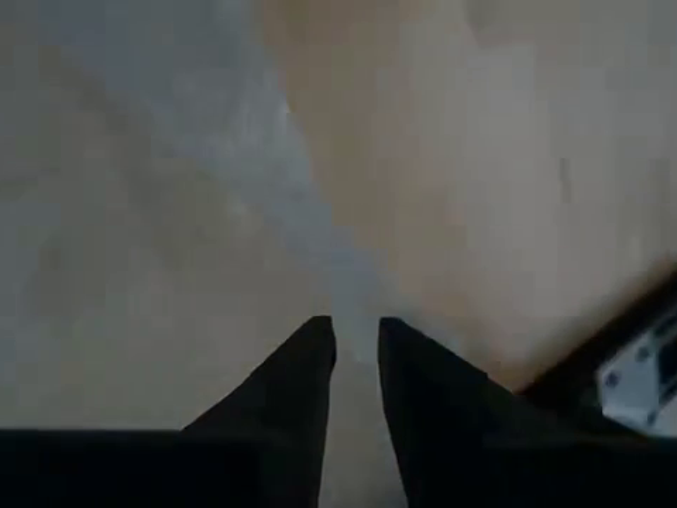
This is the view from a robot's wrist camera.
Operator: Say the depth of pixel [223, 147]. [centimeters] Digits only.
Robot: 17.5
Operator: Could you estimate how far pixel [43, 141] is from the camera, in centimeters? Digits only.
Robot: 14.6
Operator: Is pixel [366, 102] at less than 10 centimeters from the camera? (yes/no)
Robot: no
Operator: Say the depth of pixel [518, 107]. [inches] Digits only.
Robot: 9.5
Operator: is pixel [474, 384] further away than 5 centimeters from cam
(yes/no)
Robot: yes
